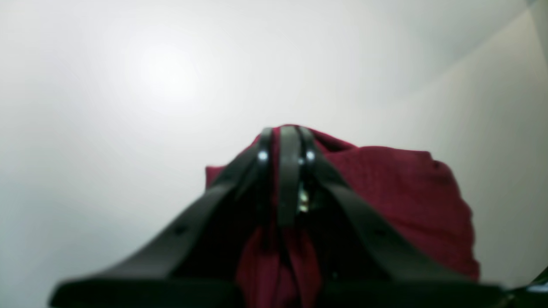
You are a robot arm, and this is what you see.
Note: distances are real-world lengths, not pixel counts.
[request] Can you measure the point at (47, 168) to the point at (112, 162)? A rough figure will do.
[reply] Estimated: 3 cm.
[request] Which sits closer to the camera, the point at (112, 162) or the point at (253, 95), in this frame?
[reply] The point at (112, 162) is nearer the lens.
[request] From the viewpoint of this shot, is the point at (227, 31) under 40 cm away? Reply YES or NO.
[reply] YES
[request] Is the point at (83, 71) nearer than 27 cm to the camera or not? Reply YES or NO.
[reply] YES
